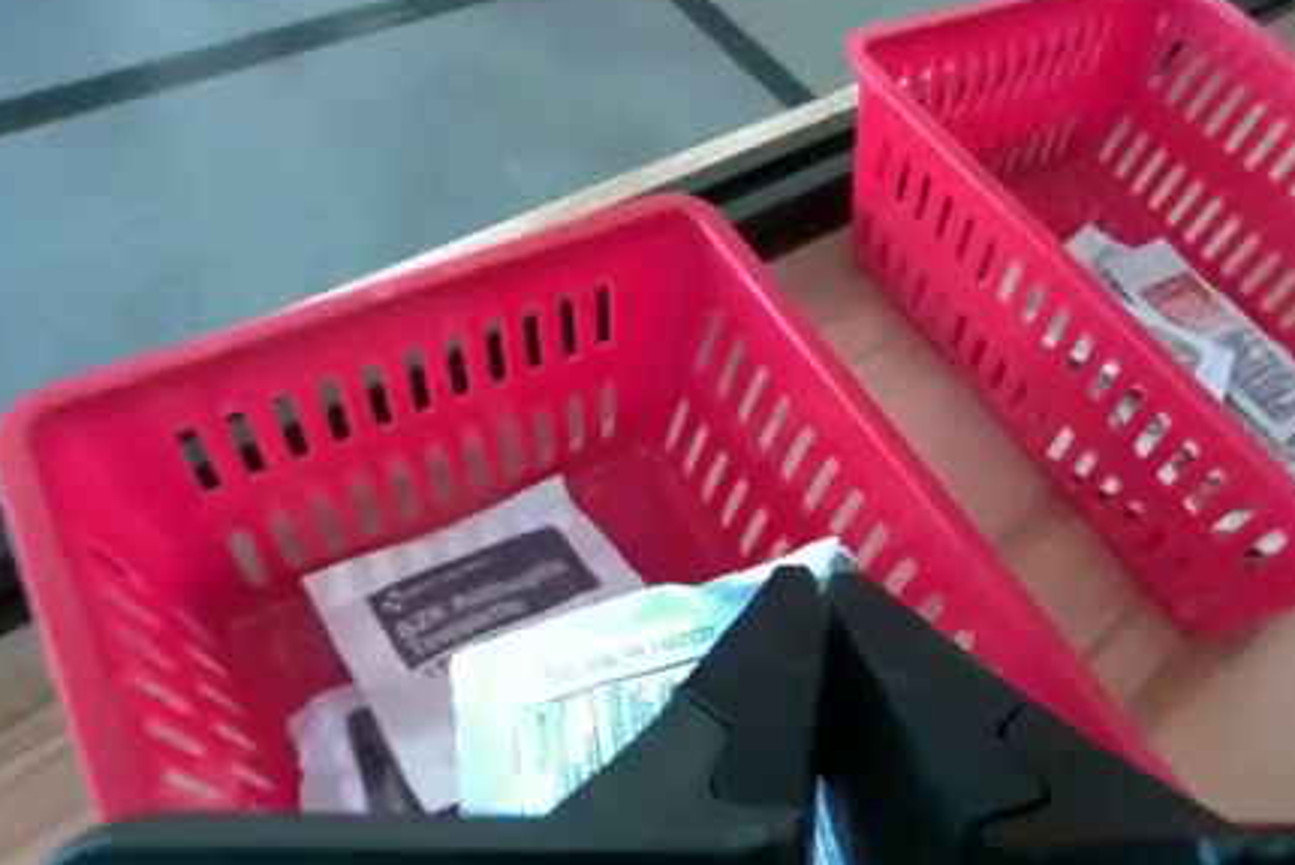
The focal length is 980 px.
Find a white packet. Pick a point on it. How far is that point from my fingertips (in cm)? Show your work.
Where the fingertips would meet: at (835, 630), depth ≈ 11.0 cm
White packet: at (519, 565), depth ≈ 17.5 cm
Ahead = object depth − fingertip depth = 17.5 − 11.0 = 6.5 cm
Right of the fingertips ≈ -5.0 cm
Down from the fingertips ≈ 0.0 cm
Total distance = √(ahead² + right² + down²) = √(6.5² + (-5.0)² + 0.0²) = 8.2 cm
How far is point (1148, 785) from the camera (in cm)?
6.3
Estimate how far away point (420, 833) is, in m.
0.034
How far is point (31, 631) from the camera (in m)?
0.162
